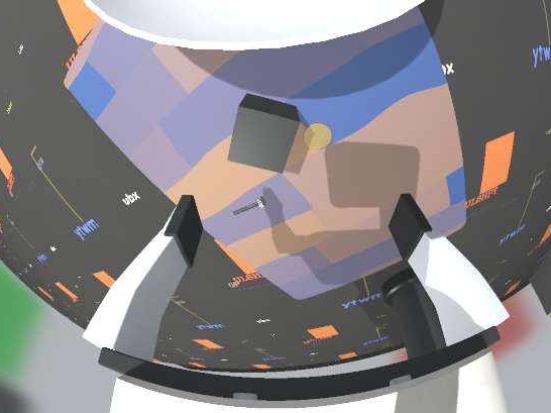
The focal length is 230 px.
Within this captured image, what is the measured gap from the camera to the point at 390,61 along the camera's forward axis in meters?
0.124

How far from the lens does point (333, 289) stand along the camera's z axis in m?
0.311

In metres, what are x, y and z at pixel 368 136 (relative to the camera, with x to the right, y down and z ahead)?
(0.073, -0.054, 0.164)

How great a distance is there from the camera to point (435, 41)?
0.360ft

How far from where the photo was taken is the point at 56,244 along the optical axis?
0.936 ft

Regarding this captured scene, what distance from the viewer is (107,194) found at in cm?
20.7

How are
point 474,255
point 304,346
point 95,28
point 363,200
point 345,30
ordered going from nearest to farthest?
1. point 345,30
2. point 95,28
3. point 363,200
4. point 474,255
5. point 304,346

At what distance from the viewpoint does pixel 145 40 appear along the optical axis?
0.115m

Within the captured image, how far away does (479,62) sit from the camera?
110 millimetres

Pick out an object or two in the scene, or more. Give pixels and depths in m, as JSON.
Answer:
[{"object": "cube", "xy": [263, 132], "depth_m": 0.128}, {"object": "bolt", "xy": [260, 202], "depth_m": 0.196}, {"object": "coin", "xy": [317, 135], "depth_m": 0.163}]

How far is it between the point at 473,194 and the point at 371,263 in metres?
0.155

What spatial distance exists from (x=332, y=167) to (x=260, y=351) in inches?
22.66

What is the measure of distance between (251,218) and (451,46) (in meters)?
0.235

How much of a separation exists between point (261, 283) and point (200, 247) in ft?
0.324

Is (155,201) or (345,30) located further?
(155,201)

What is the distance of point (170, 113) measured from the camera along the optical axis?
0.502 ft

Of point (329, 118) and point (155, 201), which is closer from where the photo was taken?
point (329, 118)

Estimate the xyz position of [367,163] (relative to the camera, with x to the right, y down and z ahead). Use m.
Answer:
(0.077, -0.036, 0.179)
